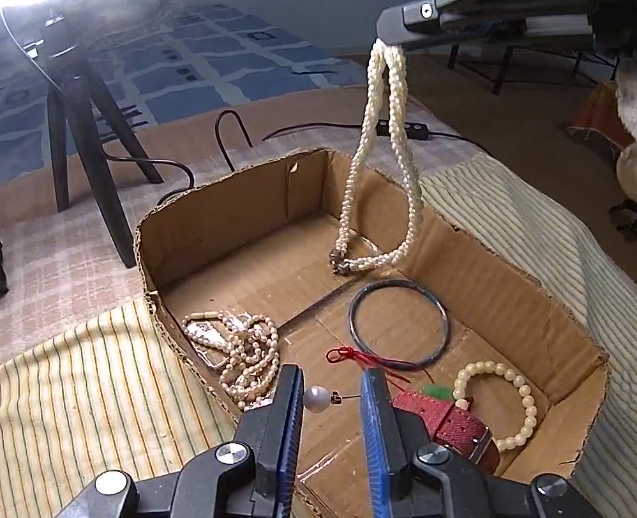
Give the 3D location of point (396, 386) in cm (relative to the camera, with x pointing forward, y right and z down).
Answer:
(22.4, 4.7, 7.6)

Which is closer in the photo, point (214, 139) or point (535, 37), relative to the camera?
point (535, 37)

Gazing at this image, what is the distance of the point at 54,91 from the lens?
9.06 inches

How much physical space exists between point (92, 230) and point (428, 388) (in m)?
0.30

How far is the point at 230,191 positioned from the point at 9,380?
210 mm

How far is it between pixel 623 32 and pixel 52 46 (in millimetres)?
329

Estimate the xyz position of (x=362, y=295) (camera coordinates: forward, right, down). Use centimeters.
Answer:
(27.2, 3.1, 2.5)

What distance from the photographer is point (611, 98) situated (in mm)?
1131

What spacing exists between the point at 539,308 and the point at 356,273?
0.13 metres

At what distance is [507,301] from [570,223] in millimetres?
196

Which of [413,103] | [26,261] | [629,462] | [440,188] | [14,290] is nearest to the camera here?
[629,462]

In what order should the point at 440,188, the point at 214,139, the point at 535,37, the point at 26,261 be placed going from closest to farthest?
1. the point at 535,37
2. the point at 26,261
3. the point at 440,188
4. the point at 214,139

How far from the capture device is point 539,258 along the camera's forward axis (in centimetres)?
31.5

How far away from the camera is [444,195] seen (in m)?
0.36

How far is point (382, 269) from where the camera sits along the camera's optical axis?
0.29 metres

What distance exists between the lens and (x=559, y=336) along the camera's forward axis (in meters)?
0.20

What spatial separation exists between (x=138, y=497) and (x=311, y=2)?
185.0cm

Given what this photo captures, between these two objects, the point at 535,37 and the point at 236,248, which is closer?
the point at 535,37

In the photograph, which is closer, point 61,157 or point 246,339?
point 246,339

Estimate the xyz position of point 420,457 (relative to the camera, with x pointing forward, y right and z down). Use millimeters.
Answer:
(72, 21, 41)

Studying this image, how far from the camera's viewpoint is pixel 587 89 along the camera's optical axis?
2067 mm

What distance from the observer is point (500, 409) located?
212 mm

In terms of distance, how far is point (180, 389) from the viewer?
21.6cm
